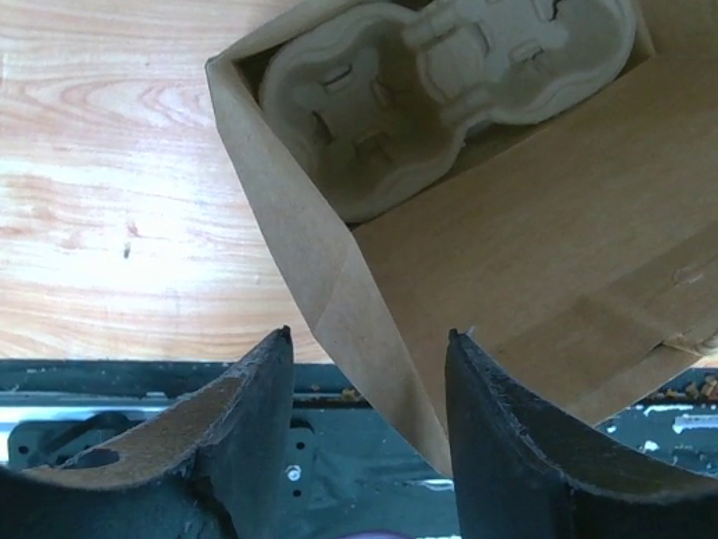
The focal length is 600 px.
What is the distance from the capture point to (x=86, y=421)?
1.320ft

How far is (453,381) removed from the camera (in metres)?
0.130

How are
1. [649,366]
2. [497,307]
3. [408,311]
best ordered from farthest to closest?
[408,311] > [497,307] > [649,366]

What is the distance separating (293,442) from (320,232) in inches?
12.04

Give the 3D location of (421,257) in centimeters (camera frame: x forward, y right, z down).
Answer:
(26.9, 2.8, -0.5)

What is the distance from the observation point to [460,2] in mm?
329

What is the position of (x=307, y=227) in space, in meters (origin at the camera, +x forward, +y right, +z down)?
(0.151, -0.013, -0.011)

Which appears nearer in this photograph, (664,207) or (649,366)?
(649,366)

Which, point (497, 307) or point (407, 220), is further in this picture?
point (407, 220)

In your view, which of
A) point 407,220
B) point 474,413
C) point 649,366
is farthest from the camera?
point 407,220

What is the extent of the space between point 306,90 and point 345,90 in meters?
0.022

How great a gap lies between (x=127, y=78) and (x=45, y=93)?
46 mm

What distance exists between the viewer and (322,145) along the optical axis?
35.1 cm

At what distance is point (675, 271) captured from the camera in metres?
0.171

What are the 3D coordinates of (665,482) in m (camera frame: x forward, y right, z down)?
(0.063, 0.033, 0.023)

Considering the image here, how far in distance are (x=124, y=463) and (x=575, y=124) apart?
30.1 centimetres

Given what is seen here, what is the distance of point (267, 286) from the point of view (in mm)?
398

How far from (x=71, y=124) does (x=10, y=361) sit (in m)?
0.164

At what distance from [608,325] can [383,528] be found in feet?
1.170

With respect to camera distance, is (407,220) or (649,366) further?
(407,220)

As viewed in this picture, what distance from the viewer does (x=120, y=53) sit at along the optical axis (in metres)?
0.343

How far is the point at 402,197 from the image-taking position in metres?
0.349

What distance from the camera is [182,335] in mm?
399
